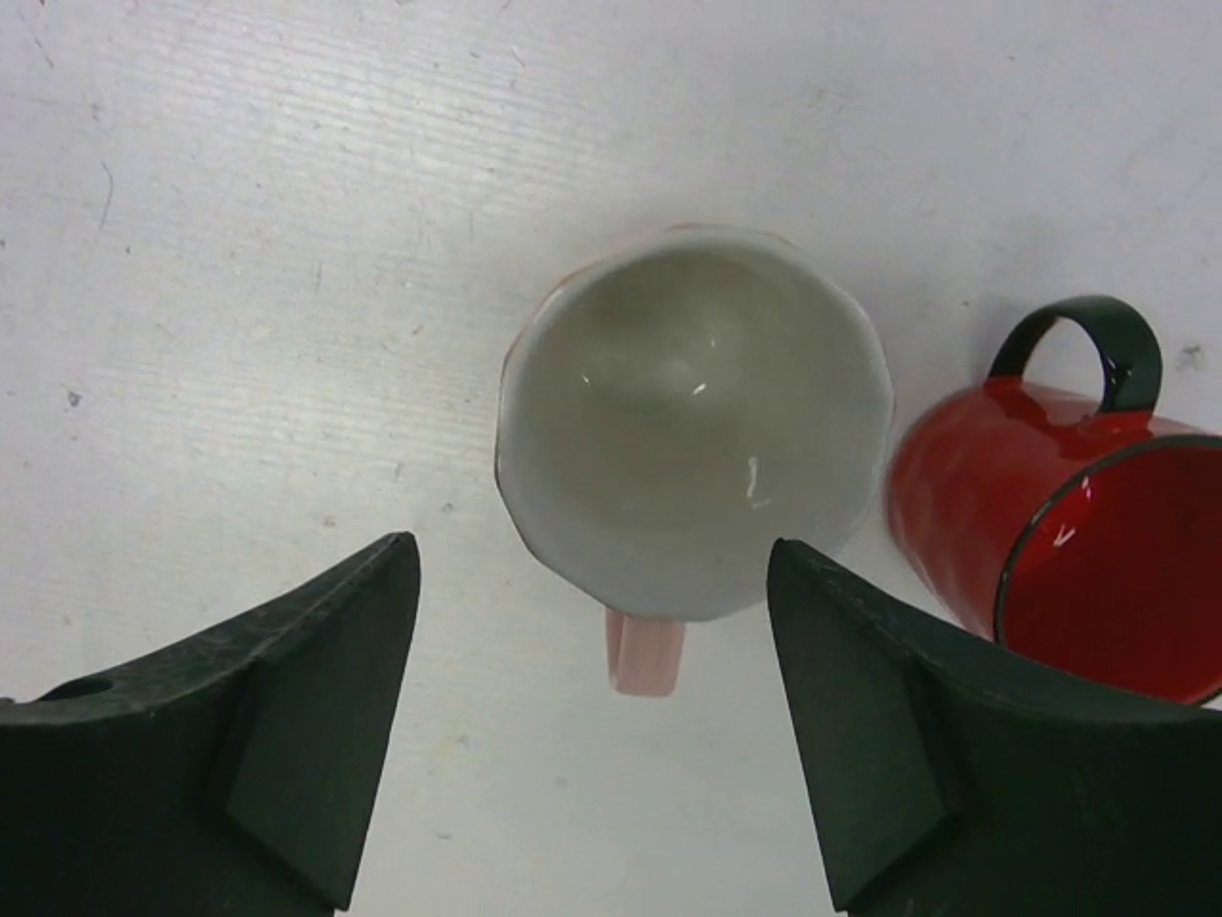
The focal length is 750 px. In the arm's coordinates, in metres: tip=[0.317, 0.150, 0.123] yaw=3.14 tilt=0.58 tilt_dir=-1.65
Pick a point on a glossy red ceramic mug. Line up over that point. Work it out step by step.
Glossy red ceramic mug: pixel (1110, 574)
Going straight down, the gripper lands at: (587, 500)
Error right in the image ~ 0.186 m
Error up in the image ~ -0.054 m
Image right, in the arm's axes = (cos(yaw), sin(yaw)) = (cos(3.14), sin(3.14)) = (-1.000, 0.002)
Image up, in the arm's axes = (-sin(yaw), cos(yaw)) = (-0.002, -1.000)
Move = error right * image right + error up * image up = 0.186 * (-1.000, 0.002) + (-0.054) * (-0.002, -1.000) = (-0.186, 0.054) m
Goal = tip + move = (0.317, 0.150) + (-0.186, 0.054) = (0.131, 0.204) m
Distance to move = sqrt((-0.186)**2 + 0.054**2) = 0.194 m
Lined up before the move (within 0.02 m)? 0.194 >= 0.02, so no
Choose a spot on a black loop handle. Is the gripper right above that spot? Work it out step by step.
Black loop handle: pixel (1121, 335)
Going straight down, the gripper lands at: (587, 500)
Error right in the image ~ 0.139 m
Error up in the image ~ 0.036 m
Image right, in the arm's axes = (cos(yaw), sin(yaw)) = (cos(3.14), sin(3.14)) = (-1.000, 0.002)
Image up, in the arm's axes = (-sin(yaw), cos(yaw)) = (-0.002, -1.000)
Move = error right * image right + error up * image up = 0.139 * (-1.000, 0.002) + 0.036 * (-0.002, -1.000) = (-0.139, -0.036) m
Goal = tip + move = (0.317, 0.150) + (-0.139, -0.036) = (0.178, 0.114) m
Distance to move = sqrt((-0.139)**2 + (-0.036)**2) = 0.144 m
Lined up (within 0.02 m)? 0.144 >= 0.02, so no
